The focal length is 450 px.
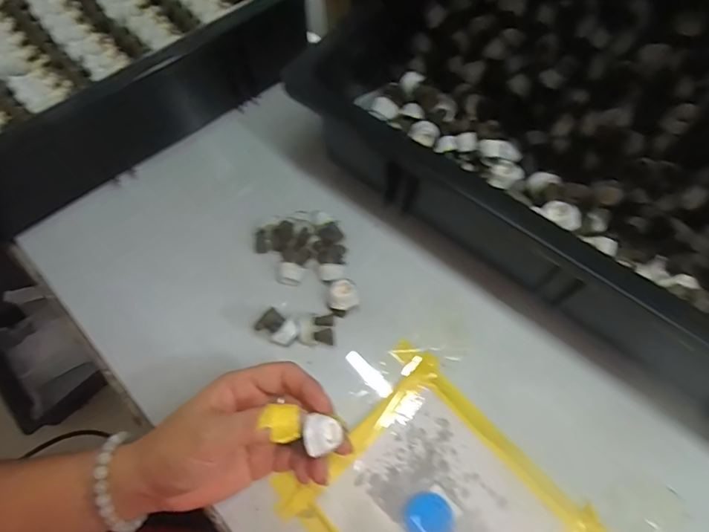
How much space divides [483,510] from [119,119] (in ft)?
1.242

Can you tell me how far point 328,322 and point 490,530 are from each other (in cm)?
17.1

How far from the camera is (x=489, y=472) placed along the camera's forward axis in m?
0.298

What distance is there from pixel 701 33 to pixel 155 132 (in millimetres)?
455

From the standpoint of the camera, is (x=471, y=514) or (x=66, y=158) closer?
(x=471, y=514)

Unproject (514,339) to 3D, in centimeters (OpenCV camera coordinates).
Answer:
(12.3, 5.6, 34.4)

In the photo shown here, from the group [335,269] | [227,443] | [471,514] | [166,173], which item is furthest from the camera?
[166,173]

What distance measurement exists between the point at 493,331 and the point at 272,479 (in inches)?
7.49

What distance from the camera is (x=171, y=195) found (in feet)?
1.495

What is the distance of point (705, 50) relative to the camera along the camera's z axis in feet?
1.170

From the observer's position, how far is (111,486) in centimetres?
26.4

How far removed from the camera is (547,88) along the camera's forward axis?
1.194ft

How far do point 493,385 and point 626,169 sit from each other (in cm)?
19.0

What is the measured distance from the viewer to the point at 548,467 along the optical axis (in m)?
0.302

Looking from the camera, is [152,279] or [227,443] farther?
[152,279]

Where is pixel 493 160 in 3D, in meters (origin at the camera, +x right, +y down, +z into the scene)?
(0.104, -0.079, 0.336)

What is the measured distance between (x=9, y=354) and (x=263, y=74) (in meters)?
1.168

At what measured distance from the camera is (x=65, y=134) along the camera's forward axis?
319 millimetres

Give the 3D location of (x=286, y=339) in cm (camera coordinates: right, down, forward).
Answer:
(-4.9, 5.3, 32.4)

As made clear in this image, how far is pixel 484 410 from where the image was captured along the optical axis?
1.035 ft

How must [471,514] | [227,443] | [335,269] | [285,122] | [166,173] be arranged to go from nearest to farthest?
1. [227,443]
2. [471,514]
3. [335,269]
4. [166,173]
5. [285,122]

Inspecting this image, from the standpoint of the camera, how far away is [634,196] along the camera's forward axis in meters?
0.336
